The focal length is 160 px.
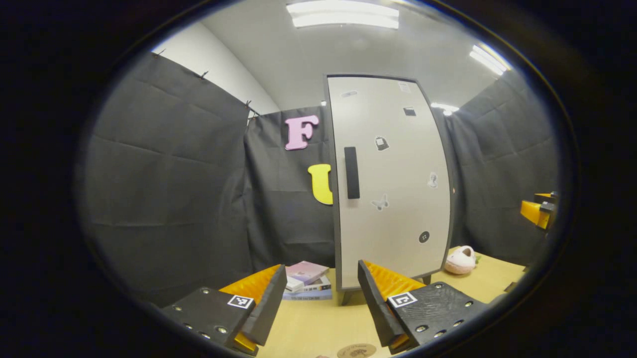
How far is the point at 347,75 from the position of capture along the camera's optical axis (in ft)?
1.640

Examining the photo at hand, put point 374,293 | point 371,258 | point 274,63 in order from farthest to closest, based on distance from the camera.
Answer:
point 274,63
point 371,258
point 374,293

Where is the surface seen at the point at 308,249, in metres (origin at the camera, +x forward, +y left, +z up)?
(1.004, 0.064, -0.545)

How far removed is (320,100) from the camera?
121.16 inches

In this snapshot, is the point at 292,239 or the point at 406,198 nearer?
the point at 406,198

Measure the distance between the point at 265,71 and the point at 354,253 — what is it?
3027 mm

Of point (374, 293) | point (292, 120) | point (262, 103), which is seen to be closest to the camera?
point (374, 293)

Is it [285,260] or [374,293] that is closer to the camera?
[374,293]

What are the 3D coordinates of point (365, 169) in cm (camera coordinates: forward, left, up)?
(43.2, -13.4, 3.6)

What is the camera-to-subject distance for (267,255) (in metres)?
1.044

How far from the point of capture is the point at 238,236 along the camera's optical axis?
3.147 ft

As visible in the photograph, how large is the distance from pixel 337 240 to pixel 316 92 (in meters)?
3.249

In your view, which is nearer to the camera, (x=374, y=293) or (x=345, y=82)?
(x=374, y=293)

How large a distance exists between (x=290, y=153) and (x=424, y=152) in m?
1.018

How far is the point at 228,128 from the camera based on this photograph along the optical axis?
1066mm

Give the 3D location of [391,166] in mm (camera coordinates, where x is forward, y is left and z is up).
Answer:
(425, -213, 47)

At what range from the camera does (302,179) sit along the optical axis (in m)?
1.172

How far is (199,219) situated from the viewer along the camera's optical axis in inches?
27.64

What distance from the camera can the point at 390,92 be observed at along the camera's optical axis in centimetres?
46.2

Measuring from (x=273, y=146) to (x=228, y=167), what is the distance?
0.437 meters

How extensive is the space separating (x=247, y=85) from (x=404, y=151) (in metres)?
2.589

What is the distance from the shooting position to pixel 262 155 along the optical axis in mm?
1238

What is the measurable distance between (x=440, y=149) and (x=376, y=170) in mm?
252
